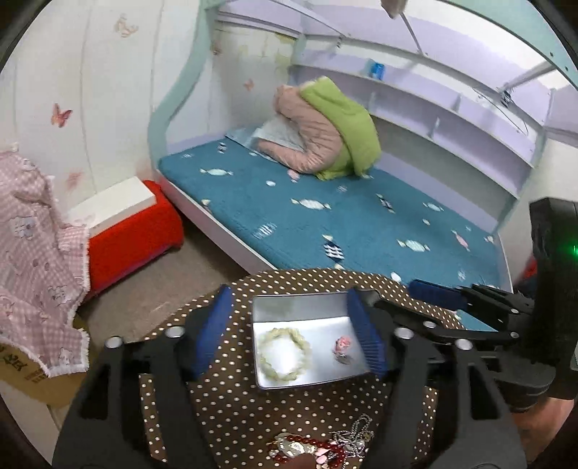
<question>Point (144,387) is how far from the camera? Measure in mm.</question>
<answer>I'd estimate 160 millimetres.</answer>
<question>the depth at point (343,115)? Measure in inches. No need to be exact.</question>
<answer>Somewhere near 42 inches.</answer>
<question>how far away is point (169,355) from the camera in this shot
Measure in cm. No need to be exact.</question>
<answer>I'd estimate 6 centimetres.</answer>
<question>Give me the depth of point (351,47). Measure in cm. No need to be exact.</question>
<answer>Somewhere near 115 centimetres.</answer>
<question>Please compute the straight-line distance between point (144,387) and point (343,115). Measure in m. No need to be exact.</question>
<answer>Best guess: 1.30 metres.</answer>
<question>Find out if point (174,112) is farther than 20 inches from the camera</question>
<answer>Yes</answer>
